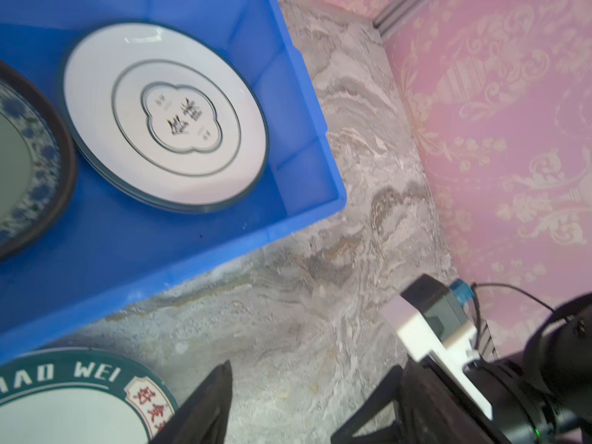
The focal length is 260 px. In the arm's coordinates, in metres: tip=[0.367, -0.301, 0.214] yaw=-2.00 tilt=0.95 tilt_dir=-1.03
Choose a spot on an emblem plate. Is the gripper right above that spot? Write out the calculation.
Emblem plate: at (164, 116)
Where the gripper would land: (182, 335)
Offset right in the picture ≈ -0.044 m
Offset up in the picture ≈ 0.190 m
Picture right, in the arm's axes = (cos(yaw), sin(yaw)) = (cos(-2.00), sin(-2.00)) = (-0.416, -0.909)
Picture up, in the arm's axes = (-sin(yaw), cos(yaw)) = (0.909, -0.416)
Move = offset right × picture right + offset up × picture up = -0.044 × (-0.416, -0.909) + 0.190 × (0.909, -0.416) = (0.191, -0.039) m
Target = tip + move = (0.367, -0.301) + (0.191, -0.039) = (0.558, -0.340) m
Distance to move = √(0.191² + (-0.039)²) = 0.195 m
Lined up (within 0.02 m)? 0.195 ≥ 0.02, so no
